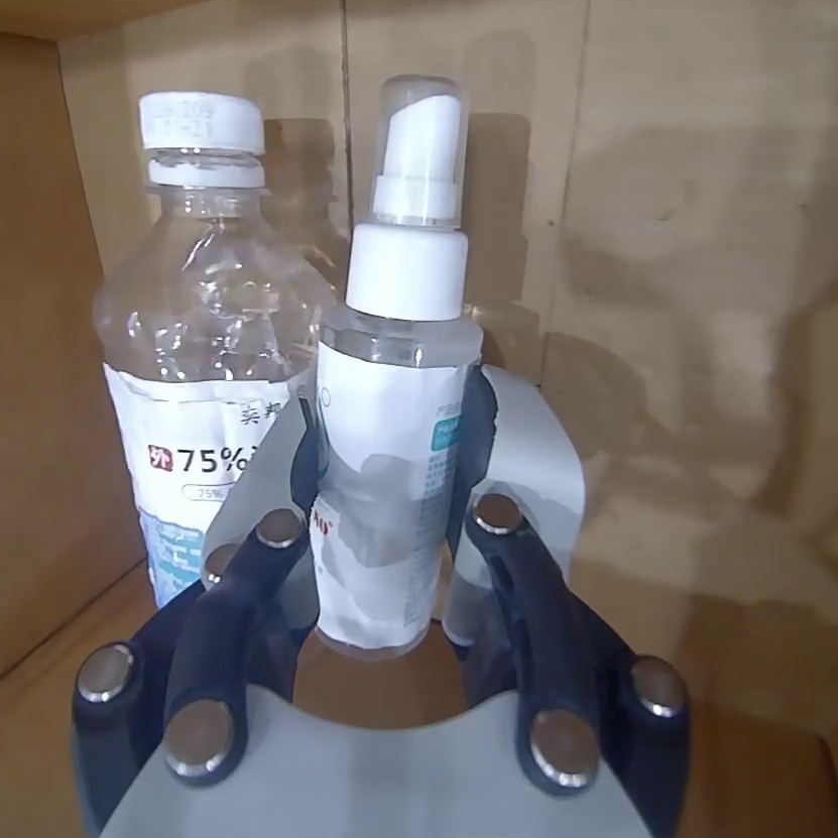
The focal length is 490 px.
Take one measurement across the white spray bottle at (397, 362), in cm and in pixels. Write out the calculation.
Physical span: about 13.5 cm
Endpoints: (361, 657), (433, 77)
Apparent span = sqrt((433 - 361)^2 + (657 - 77)^2) = 584 px
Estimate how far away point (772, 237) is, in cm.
10.3
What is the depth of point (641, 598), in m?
0.157
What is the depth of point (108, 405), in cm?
20.2
